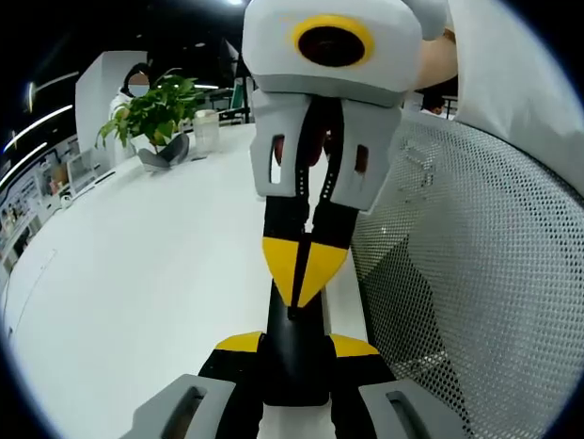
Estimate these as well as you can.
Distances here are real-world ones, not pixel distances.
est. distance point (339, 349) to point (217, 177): 38.1 cm
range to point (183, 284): 16.0 cm
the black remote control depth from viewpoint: 8.5 cm
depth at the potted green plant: 42.3 cm
